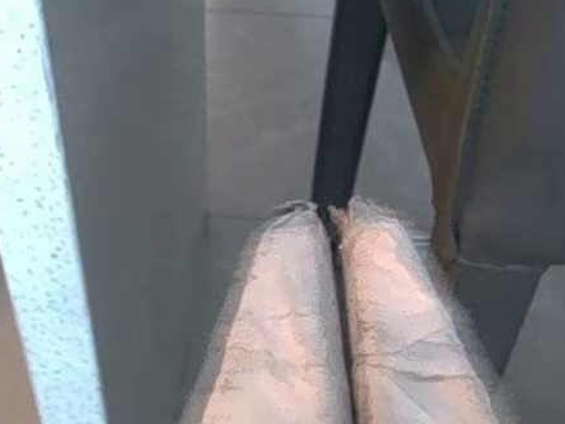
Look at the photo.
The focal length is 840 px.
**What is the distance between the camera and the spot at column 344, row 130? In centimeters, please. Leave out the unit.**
73.2

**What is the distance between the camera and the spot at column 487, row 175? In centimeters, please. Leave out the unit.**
28.7

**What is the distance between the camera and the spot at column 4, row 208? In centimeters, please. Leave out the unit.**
36.1

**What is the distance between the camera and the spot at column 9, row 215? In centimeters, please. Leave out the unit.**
36.4

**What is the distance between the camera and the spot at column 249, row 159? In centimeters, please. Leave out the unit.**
122.5

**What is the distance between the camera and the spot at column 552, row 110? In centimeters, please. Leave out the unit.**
25.9

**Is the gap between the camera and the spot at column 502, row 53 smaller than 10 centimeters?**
No.

